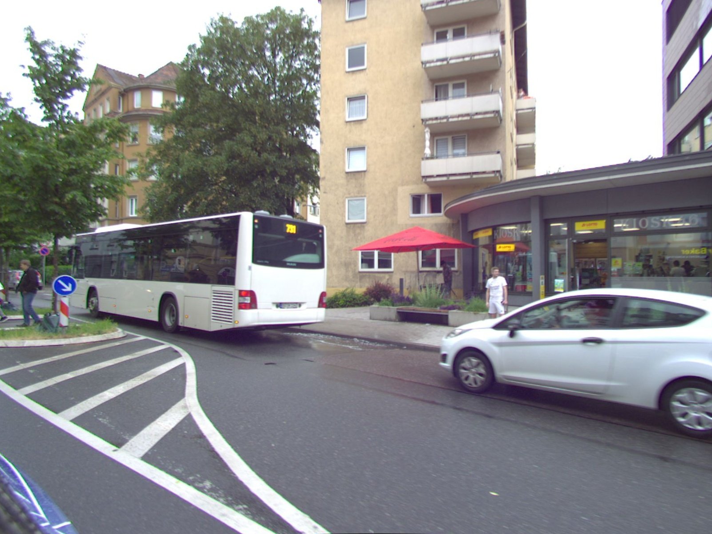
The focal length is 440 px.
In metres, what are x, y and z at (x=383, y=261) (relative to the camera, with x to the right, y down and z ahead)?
(1.60, -0.28, 25.61)

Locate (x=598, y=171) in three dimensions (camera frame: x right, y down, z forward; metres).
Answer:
(7.34, -2.78, 13.05)

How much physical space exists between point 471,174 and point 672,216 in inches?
398

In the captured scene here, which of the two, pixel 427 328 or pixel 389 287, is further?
pixel 389 287

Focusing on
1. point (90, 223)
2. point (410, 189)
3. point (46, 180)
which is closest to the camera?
point (46, 180)

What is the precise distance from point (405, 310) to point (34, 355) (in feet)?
32.3

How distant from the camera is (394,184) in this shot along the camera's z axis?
23.2 metres

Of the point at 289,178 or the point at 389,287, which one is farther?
the point at 289,178

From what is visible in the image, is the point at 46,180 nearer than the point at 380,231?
Yes

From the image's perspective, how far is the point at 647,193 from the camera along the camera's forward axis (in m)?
12.9

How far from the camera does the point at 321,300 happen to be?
35.1 ft

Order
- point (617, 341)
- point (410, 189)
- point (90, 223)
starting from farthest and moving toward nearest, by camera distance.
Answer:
point (410, 189)
point (90, 223)
point (617, 341)

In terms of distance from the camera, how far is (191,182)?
25988 mm

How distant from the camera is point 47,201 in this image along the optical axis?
10183 millimetres

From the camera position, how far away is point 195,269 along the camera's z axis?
11.2 metres

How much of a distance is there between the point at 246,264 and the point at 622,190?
11471mm

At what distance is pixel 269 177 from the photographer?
2460 cm

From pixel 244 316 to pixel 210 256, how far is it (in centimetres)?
211

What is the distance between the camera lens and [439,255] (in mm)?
22260

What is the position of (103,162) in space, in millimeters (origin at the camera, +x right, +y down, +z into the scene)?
(-5684, -2294, 10325)

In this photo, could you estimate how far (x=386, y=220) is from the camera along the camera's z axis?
920 inches

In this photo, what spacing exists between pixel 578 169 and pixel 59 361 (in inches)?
578

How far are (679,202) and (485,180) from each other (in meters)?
9.09
